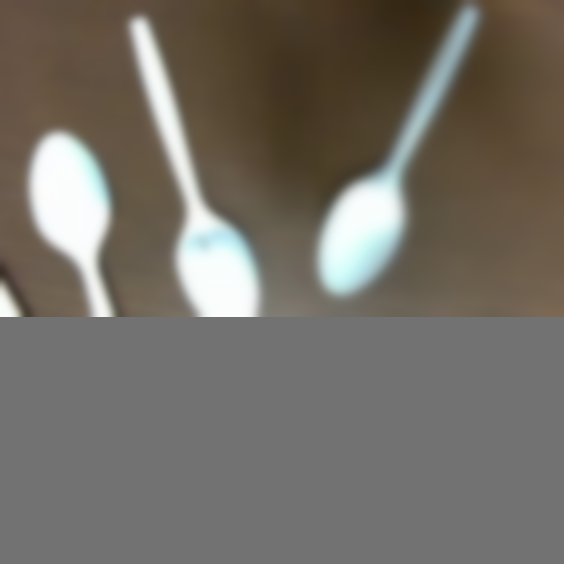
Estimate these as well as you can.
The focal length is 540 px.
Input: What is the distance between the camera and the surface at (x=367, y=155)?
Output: ~28.4 cm.
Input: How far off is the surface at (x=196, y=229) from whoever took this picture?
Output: ~28.6 cm.
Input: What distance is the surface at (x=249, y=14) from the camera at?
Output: ~29.9 cm.
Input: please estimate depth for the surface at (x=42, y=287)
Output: ~29.0 cm.
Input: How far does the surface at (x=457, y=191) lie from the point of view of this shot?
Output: ~27.7 cm.
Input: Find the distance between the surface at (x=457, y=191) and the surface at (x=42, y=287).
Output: ~21.8 cm.
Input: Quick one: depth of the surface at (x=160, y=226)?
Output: ~28.9 cm.
